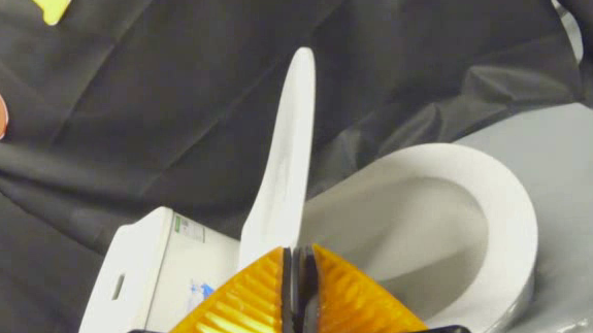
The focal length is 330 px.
Does pixel (384,54) fall at a range of less than 170 cm from the camera?
Answer:
Yes
Which one is closer to the lens, pixel (33,6) or the tank @ (146,292), in this image?
Answer:
The tank @ (146,292)
closer one? pixel (389,113) / pixel (134,89)
Answer:
Pixel (134,89)
I'd like the distance from the camera to pixel (42,32).
Answer:
68.4 cm
